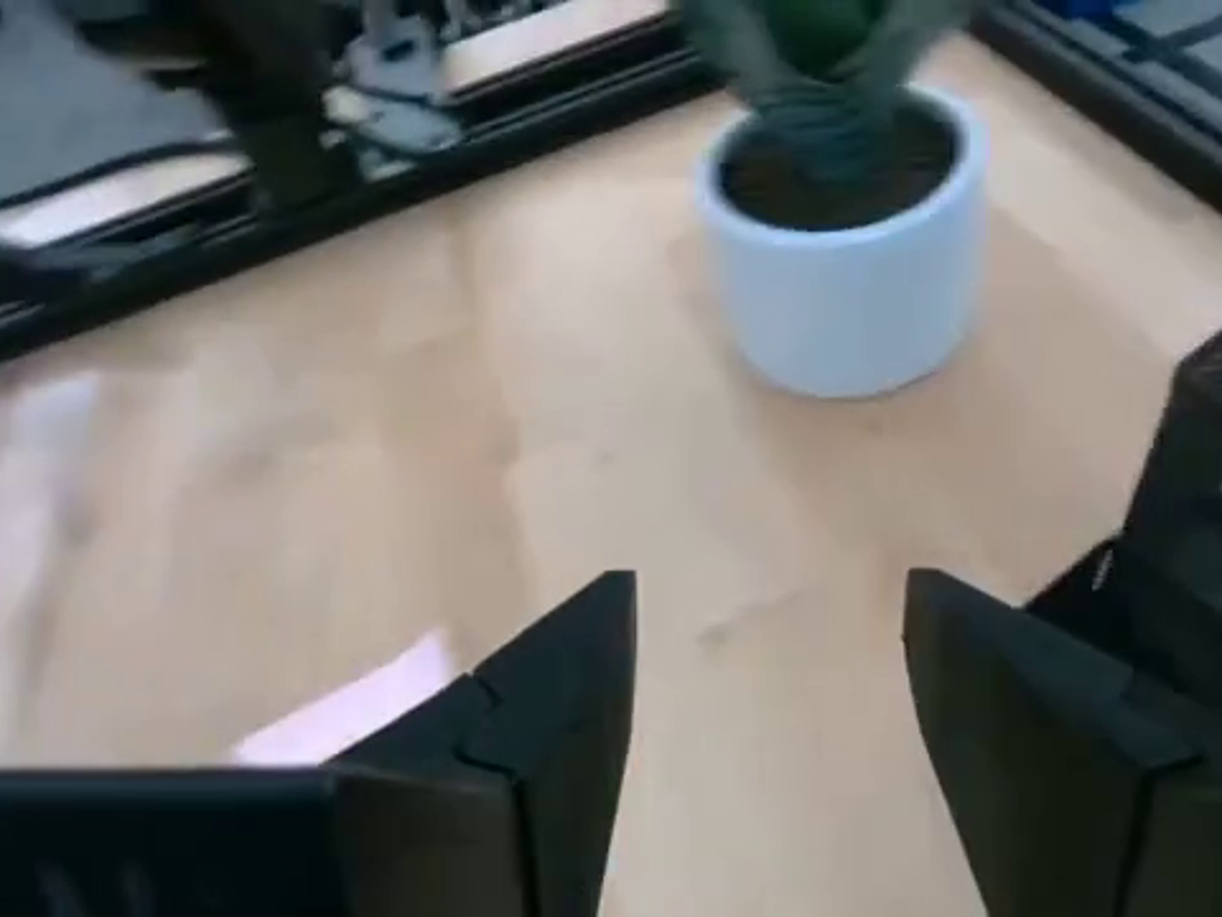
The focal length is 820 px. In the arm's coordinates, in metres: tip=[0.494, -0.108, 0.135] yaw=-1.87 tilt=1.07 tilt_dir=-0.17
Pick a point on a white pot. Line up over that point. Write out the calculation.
White pot: pixel (856, 240)
Spot straight below the gripper: (847, 866)
Error right in the image: about 0.027 m
Error up in the image: about 0.156 m
Image right, in the arm's axes = (cos(yaw), sin(yaw)) = (cos(-1.87), sin(-1.87)) = (-0.295, -0.956)
Image up, in the arm's axes = (-sin(yaw), cos(yaw)) = (0.956, -0.295)
Move = error right * image right + error up * image up = 0.027 * (-0.295, -0.956) + 0.156 * (0.956, -0.295) = (0.141, -0.072) m
New position = tip + move = (0.494, -0.108) + (0.141, -0.072) = (0.635, -0.180) m
Length of the move = sqrt(0.141^2 + (-0.072)^2) = 0.158 m
Lined up before the move (within 0.02 m)? 0.158 >= 0.02, so no
